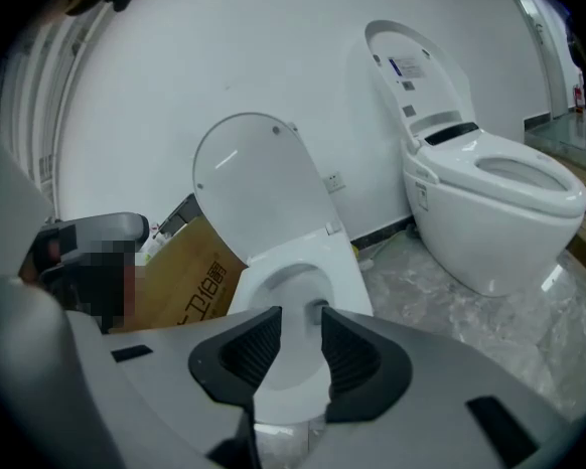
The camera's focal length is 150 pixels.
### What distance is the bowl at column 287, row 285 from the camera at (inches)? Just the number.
17.2

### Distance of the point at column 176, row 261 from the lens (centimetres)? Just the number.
45.9

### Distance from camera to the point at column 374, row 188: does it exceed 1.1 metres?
No.

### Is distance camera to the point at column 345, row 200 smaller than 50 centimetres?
No.

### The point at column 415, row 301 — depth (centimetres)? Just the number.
46.8

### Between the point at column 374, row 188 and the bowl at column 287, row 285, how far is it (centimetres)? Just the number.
59.9

